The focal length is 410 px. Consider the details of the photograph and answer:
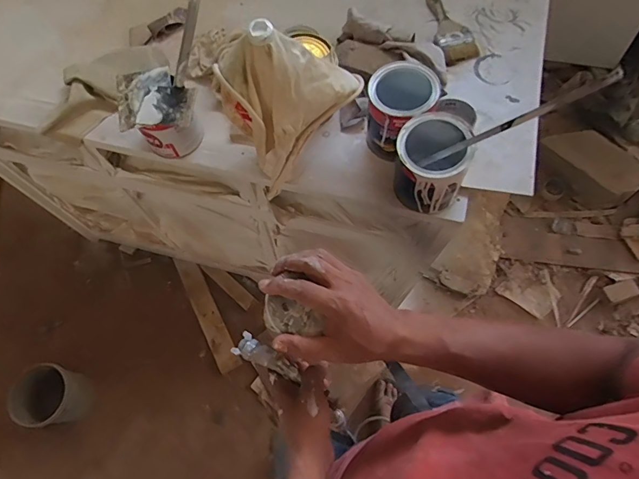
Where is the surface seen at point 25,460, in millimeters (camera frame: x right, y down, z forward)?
(-1002, 753, 1355)

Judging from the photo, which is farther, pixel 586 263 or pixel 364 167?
pixel 586 263

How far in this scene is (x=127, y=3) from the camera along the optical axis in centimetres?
95.1

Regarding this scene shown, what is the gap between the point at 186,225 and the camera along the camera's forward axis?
46.67 inches

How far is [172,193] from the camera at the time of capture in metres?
1.031

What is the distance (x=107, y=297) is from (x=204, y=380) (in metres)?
0.527

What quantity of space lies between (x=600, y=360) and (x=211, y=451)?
1283mm

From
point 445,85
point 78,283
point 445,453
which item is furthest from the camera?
point 78,283

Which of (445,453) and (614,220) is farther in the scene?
(614,220)

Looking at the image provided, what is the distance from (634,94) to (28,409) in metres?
2.438

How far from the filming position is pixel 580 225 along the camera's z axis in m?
1.637

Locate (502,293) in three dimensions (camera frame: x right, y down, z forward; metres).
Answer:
(0.670, 0.198, 1.559)

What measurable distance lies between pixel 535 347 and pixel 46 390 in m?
1.384

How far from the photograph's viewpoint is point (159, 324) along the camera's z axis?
1538 millimetres

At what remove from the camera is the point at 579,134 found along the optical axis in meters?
1.725

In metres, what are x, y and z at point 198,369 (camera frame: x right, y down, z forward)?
(-0.439, 0.468, 1.464)

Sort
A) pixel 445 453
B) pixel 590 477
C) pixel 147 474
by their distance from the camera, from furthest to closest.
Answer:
1. pixel 147 474
2. pixel 445 453
3. pixel 590 477

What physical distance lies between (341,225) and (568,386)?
1.893 feet

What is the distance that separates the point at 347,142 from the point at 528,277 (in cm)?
113.1

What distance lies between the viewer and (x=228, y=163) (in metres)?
0.767

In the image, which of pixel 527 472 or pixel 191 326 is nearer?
pixel 527 472

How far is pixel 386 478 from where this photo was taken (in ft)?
1.351

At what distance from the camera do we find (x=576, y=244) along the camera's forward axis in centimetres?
160.8
